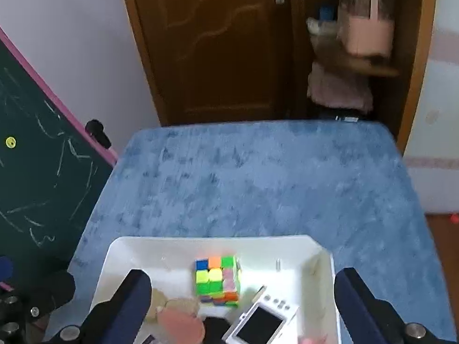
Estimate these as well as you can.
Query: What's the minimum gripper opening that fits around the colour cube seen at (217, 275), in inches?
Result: 2.3
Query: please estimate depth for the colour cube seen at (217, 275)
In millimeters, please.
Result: 373
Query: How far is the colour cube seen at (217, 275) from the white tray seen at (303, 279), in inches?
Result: 5.1
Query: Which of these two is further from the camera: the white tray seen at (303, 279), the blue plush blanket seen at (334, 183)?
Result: blue plush blanket
